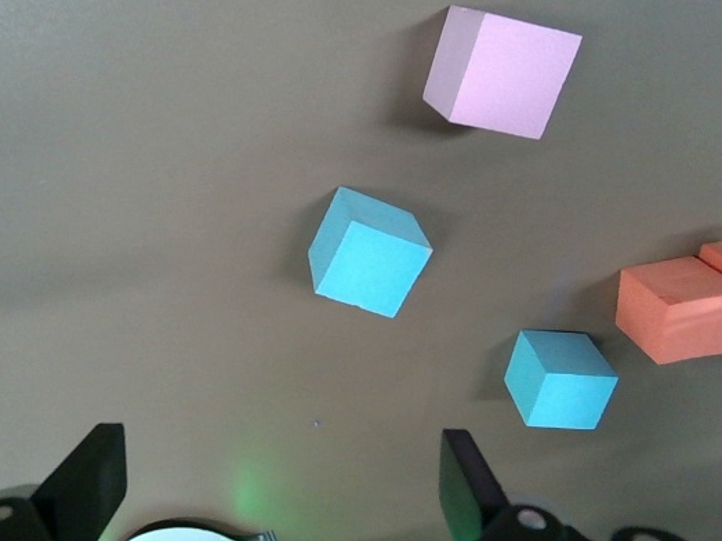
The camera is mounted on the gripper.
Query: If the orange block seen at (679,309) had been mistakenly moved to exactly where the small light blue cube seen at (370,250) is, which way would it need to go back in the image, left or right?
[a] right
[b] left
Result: [a] right
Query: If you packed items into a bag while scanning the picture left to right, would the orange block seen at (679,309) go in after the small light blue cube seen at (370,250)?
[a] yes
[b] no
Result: [a] yes
